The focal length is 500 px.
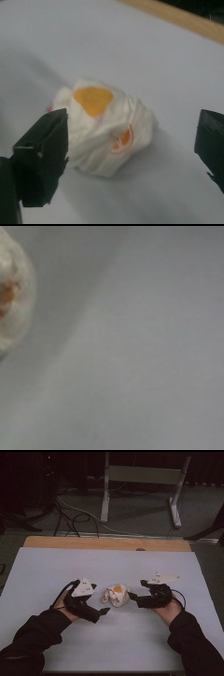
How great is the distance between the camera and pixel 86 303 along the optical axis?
241 millimetres

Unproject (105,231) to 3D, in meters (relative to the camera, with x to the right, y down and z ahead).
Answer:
(-0.004, -0.056, 0.268)

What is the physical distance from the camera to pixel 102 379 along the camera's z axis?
0.723 feet

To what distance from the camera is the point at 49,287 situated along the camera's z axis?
0.792 ft

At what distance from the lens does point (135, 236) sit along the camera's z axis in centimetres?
27.0

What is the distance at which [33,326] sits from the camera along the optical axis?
22.8cm

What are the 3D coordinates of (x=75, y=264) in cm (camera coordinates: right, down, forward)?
(-1.8, -3.7, 25.2)

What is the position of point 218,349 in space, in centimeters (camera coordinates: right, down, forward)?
(4.4, 0.4, 24.1)

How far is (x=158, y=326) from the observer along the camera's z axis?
24.2 centimetres

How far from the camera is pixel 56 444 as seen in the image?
20.1 centimetres

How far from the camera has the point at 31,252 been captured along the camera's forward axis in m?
0.252

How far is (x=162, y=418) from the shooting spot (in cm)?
21.7
